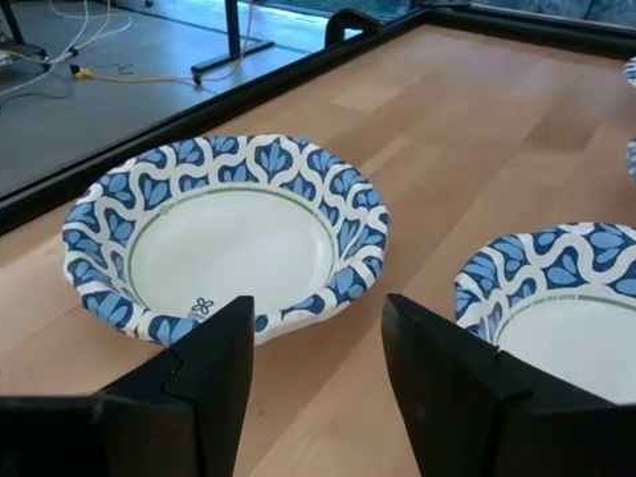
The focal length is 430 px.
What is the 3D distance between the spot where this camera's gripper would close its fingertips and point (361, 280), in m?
0.099

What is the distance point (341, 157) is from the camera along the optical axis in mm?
362

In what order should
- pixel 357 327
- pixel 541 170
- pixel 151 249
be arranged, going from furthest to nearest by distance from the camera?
pixel 541 170
pixel 151 249
pixel 357 327

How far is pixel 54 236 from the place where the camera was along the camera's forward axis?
27.5cm

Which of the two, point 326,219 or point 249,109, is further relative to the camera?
point 249,109

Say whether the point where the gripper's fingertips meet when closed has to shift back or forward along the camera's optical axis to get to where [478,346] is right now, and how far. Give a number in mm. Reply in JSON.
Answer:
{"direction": "back", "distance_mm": 31}

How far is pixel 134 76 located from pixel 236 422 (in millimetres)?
2336

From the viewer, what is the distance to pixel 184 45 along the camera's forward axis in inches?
93.91

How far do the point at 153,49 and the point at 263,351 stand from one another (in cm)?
255.1

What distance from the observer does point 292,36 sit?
7.772ft

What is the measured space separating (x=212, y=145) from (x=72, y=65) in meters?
2.437

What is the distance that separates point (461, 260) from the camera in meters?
0.275

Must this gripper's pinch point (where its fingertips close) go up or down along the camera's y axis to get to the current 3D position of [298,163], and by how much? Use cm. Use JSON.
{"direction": "up", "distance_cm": 7.1}

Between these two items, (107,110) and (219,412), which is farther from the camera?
(107,110)

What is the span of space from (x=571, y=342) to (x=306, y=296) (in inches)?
5.39

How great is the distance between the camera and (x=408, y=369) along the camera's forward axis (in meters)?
0.090

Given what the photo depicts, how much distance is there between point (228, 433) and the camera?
3.11 inches

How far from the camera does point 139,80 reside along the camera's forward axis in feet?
6.715

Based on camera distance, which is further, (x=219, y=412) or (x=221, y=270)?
(x=221, y=270)

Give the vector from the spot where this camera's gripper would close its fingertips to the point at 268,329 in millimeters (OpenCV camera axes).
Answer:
(-22, 18, 69)

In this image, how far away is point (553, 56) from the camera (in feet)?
1.799

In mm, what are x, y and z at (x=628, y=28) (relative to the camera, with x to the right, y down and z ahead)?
(390, -265, 576)

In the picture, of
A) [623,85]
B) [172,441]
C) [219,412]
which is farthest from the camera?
[623,85]

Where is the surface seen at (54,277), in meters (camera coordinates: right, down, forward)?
(-0.161, 0.024, 0.248)

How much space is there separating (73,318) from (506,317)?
23.3 cm

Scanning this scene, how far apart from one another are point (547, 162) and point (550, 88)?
16.0 cm

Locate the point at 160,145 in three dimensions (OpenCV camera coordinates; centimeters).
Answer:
(-13.9, -8.3, 36.9)
